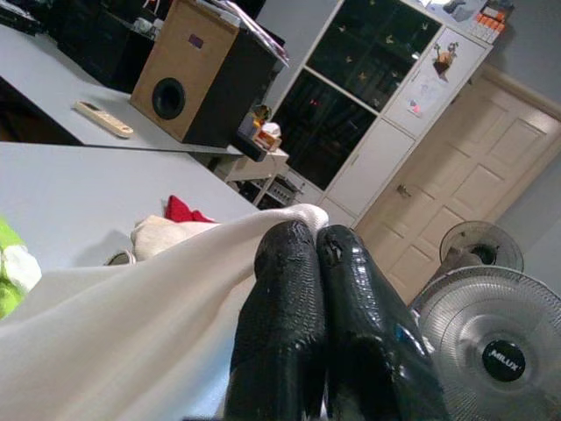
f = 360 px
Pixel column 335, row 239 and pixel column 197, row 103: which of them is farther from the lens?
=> Pixel column 197, row 103 sits farther back.
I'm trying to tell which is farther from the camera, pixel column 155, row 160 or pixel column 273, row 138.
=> pixel column 273, row 138
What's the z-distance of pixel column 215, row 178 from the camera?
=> The camera is 913 mm from pixel column 215, row 178.
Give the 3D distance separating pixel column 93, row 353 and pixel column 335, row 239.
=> It's about 94 mm.
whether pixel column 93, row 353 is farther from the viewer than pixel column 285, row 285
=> Yep.
